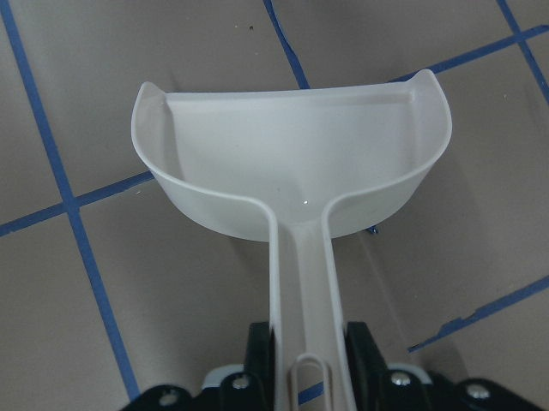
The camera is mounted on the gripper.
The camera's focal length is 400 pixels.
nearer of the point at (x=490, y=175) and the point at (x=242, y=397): The point at (x=242, y=397).
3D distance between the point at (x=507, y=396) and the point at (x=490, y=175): 346 millimeters.
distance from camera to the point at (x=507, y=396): 102 millimeters.
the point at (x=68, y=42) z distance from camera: 388 millimeters.
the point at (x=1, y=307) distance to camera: 347 millimeters.
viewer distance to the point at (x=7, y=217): 359 millimeters.
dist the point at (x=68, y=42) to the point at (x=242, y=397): 403 millimeters.
